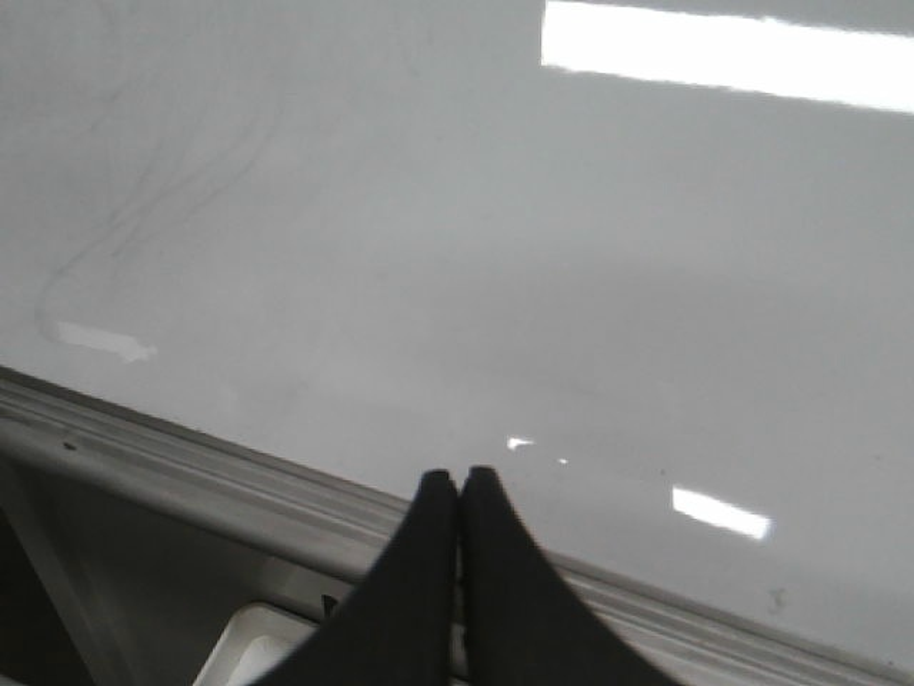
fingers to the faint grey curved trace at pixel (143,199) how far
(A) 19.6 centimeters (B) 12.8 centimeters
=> (B)
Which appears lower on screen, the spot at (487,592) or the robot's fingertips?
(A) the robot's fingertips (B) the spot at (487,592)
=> (B)
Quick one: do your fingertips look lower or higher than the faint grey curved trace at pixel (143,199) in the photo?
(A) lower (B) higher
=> (A)
